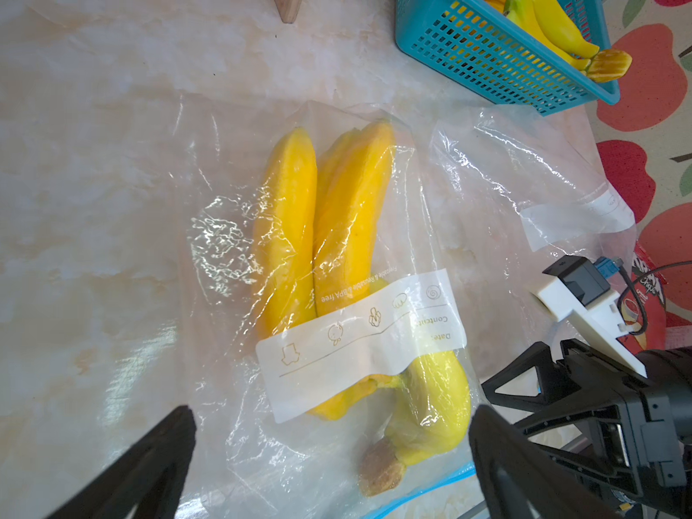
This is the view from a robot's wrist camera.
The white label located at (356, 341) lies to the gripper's right.
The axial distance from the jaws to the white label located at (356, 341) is 7 cm.
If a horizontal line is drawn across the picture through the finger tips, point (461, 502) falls below it.
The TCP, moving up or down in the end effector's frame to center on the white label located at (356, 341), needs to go 3 cm down.
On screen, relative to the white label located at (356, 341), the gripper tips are lower.
